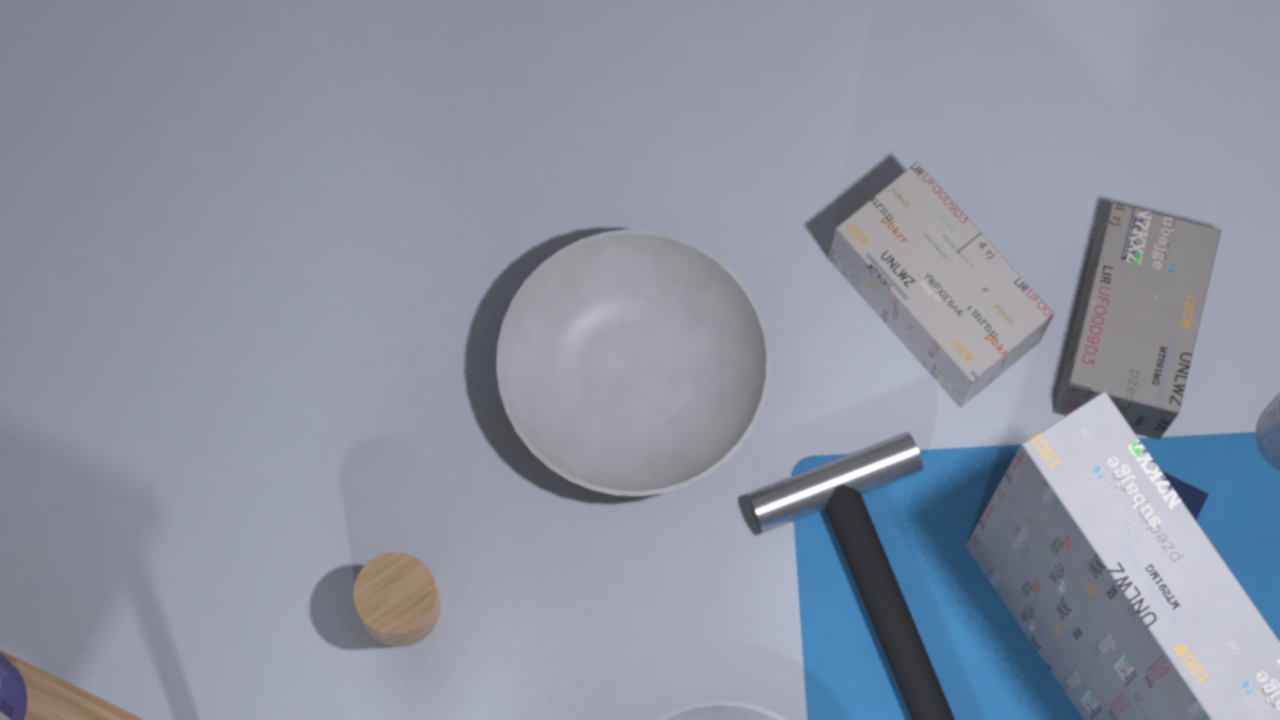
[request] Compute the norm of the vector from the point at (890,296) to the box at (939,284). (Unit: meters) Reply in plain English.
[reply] Close to 0.03 m.
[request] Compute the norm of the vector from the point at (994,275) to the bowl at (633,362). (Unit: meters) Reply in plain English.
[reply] Close to 0.24 m.
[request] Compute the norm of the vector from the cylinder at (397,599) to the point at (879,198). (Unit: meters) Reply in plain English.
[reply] Close to 0.39 m.
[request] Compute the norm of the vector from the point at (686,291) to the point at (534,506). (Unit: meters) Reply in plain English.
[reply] Close to 0.17 m.
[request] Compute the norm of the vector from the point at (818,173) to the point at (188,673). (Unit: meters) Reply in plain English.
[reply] Close to 0.52 m.
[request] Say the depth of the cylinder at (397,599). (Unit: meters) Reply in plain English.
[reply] The depth is 2.02 m.
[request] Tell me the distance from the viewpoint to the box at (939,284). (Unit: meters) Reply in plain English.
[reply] Depth: 2.05 m.
